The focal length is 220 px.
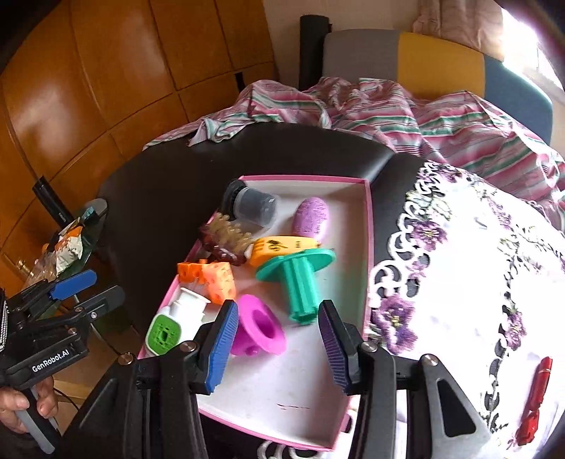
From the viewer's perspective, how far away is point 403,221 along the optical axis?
9.91 inches

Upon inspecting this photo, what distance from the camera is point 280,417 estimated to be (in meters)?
0.139

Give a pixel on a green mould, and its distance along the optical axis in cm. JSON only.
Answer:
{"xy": [300, 282], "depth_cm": 18.1}

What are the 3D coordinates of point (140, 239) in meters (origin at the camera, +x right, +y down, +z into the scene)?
(-0.246, -0.012, 0.334)

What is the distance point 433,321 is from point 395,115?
57.4cm

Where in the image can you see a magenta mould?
(259, 328)

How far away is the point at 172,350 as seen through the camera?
72 millimetres

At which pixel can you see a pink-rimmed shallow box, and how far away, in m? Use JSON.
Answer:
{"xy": [367, 247], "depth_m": 0.201}

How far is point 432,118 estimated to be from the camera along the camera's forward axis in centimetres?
44.2

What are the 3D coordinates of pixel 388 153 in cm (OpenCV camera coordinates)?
(22.7, -19.1, 37.5)

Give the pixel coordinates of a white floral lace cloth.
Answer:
[477,264]

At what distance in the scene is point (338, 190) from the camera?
0.940 ft

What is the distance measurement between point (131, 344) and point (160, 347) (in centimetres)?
10.8

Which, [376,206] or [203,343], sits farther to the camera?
[376,206]

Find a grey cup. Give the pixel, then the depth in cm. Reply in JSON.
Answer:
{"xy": [254, 206], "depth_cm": 25.5}

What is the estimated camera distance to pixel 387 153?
1.237ft

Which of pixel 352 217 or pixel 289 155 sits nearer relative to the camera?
pixel 352 217

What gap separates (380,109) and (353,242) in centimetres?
52.6

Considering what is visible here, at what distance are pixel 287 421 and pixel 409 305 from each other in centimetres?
15.7

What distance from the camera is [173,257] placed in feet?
0.950

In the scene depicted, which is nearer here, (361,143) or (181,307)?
(181,307)

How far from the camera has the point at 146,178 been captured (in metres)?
0.511
